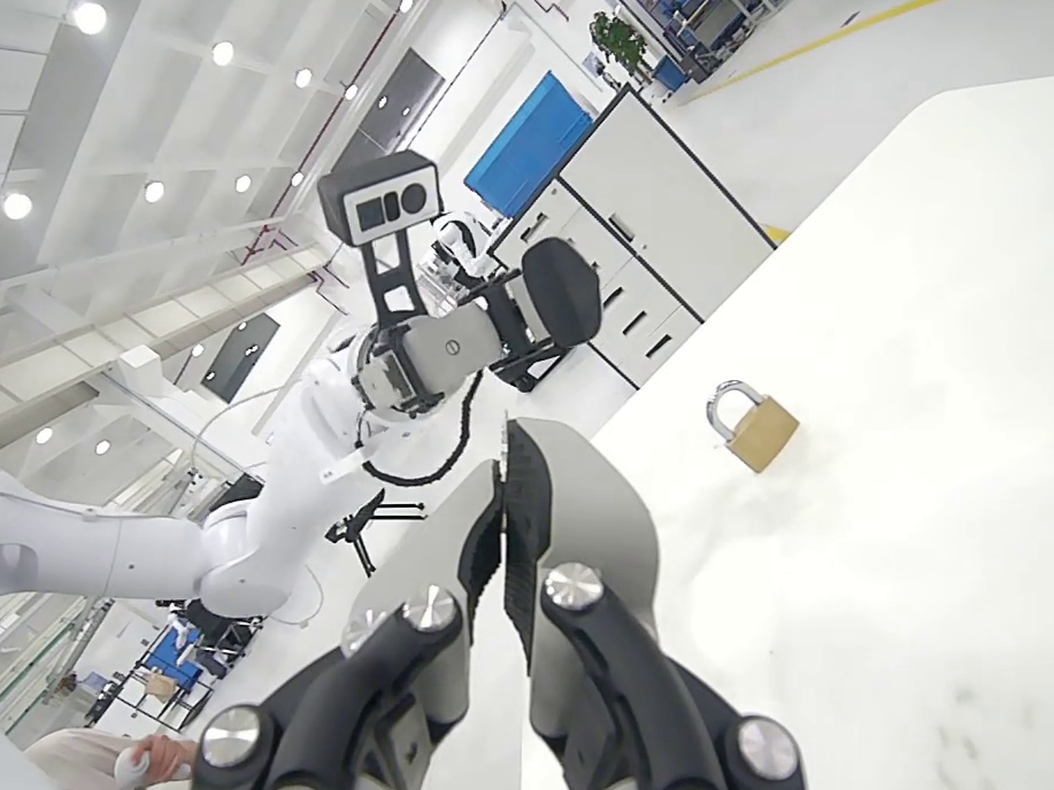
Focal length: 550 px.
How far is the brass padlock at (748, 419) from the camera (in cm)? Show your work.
True span ≈ 4.1 cm
Opposite edges: (727, 445), (767, 398)
Span in the image = √((767 - 727)² + (445 - 398)²) = 62 px
Depth = focal length · true span / span in the image = 550 · 4.1 / 62 = 36.4 cm
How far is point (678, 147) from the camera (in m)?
1.988
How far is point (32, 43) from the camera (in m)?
2.858
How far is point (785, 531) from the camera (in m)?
0.326
